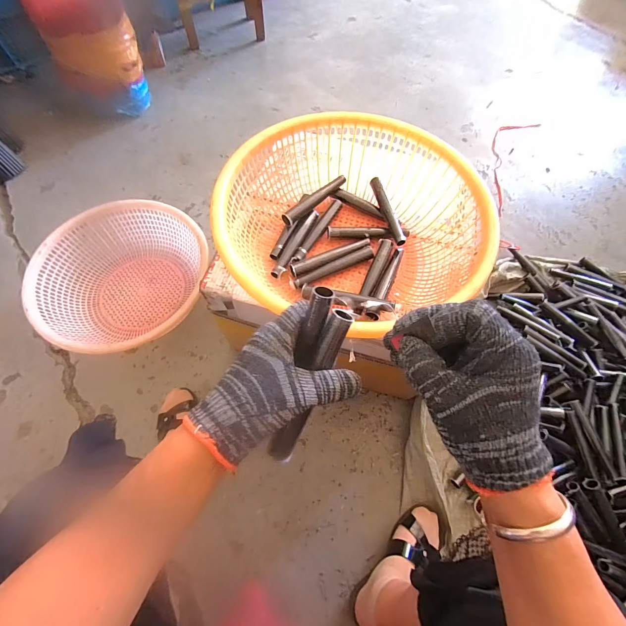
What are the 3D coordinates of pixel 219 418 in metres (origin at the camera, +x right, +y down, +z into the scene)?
(-0.063, 0.071, 0.211)

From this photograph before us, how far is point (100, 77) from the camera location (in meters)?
1.006

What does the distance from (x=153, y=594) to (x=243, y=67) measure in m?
1.592

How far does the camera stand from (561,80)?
1293 mm

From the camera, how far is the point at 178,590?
573 millimetres

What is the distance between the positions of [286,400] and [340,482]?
548mm

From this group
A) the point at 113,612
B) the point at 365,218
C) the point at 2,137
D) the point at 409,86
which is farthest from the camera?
the point at 409,86

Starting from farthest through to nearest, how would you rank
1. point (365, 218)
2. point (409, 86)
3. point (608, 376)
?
point (409, 86)
point (608, 376)
point (365, 218)

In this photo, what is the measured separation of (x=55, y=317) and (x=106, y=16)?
0.887 m

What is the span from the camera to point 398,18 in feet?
4.641

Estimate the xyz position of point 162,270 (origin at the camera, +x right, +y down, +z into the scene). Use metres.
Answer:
(-0.418, -0.119, 0.866)

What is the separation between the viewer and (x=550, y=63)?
133.7 centimetres

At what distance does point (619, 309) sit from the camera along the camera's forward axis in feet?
2.676

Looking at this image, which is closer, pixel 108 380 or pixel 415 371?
pixel 415 371

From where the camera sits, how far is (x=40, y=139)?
3.443 feet

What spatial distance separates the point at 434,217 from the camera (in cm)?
56.2

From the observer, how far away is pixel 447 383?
0.204 m

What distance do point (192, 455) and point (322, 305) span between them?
13.9 centimetres

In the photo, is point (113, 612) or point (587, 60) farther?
point (587, 60)

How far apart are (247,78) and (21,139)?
0.813 meters

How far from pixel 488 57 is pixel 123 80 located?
1475 millimetres

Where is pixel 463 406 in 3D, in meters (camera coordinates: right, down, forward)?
(0.095, 0.059, 0.198)

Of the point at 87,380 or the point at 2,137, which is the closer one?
the point at 87,380
